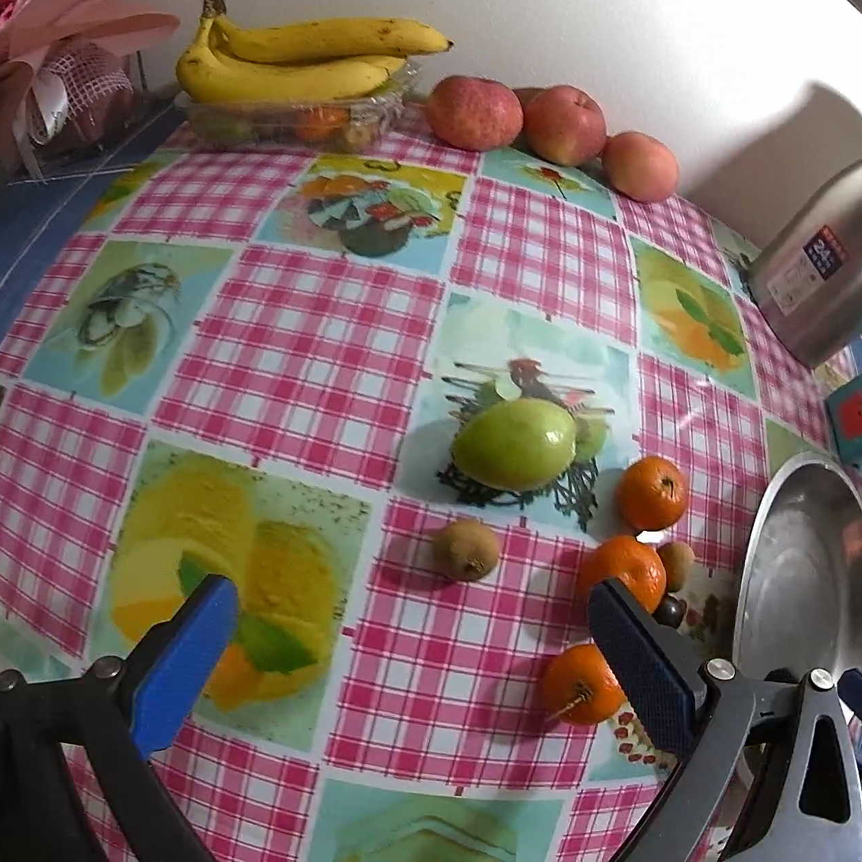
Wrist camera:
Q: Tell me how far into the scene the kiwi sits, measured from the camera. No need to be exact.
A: 16 cm.
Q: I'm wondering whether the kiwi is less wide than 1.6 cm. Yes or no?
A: No.
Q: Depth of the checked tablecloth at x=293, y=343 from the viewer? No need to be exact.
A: 20 cm.
